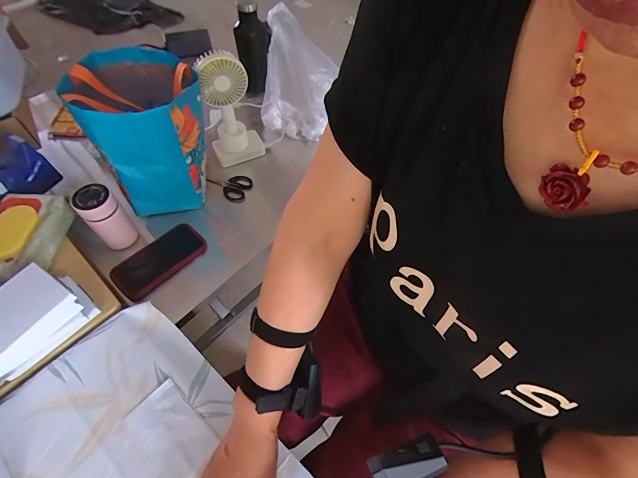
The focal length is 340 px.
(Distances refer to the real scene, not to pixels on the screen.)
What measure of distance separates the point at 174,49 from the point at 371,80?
97.6cm

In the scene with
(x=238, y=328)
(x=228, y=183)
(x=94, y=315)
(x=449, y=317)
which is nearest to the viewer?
(x=449, y=317)

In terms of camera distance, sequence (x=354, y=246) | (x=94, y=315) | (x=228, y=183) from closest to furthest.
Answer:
(x=354, y=246) < (x=94, y=315) < (x=228, y=183)

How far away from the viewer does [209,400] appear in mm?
494

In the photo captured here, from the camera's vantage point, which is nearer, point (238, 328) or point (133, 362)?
point (133, 362)

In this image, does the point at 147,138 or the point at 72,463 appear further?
the point at 147,138

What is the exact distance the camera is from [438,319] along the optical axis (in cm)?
30.3

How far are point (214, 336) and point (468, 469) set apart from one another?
66.5cm

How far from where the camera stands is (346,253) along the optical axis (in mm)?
385

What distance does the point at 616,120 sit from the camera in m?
0.151

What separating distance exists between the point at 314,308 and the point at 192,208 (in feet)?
1.585

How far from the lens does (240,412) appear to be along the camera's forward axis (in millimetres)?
402

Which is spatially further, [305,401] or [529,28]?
[305,401]

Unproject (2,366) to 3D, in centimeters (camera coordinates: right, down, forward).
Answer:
(-42.4, 17.2, 46.0)

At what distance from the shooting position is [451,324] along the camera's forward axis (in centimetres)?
28.6

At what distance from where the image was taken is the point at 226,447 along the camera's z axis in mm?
407

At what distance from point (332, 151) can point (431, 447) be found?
0.292m

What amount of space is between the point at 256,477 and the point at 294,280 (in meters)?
0.230

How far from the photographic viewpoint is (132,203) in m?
0.699

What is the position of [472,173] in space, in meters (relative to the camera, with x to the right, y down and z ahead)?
(0.095, -0.041, 0.213)

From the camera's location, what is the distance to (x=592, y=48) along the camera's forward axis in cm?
15.1

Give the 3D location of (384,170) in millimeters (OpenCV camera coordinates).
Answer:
(54, -56, 283)

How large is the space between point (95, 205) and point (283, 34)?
554 mm
